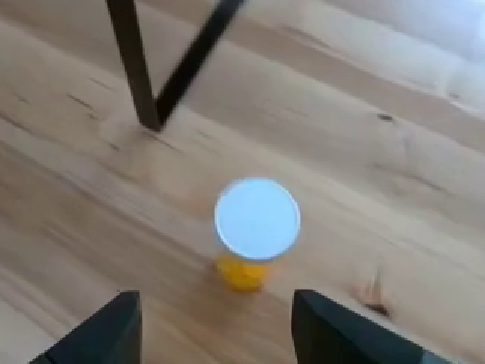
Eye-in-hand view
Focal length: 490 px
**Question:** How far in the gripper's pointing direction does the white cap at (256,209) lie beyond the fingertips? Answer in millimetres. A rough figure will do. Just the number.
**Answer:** 46

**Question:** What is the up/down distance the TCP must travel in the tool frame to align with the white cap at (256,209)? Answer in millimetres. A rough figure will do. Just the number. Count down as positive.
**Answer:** -8

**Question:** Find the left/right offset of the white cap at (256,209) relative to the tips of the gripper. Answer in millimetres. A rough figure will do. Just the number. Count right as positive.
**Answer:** 13

